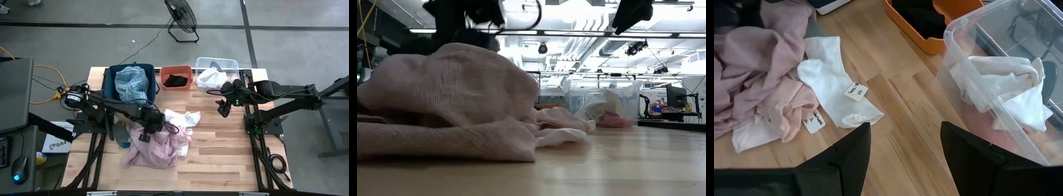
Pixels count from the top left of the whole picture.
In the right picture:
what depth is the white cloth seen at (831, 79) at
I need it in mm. Around 364 millimetres.
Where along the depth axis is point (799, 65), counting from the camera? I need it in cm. The camera is 36.6 centimetres from point (799, 65).
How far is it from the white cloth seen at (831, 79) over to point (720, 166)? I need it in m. Around 0.256 metres, point to point.
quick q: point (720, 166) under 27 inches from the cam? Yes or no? Yes.
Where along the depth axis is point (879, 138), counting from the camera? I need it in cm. Looks like 34.9 centimetres.
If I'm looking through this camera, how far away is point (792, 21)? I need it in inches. Around 14.4 inches.
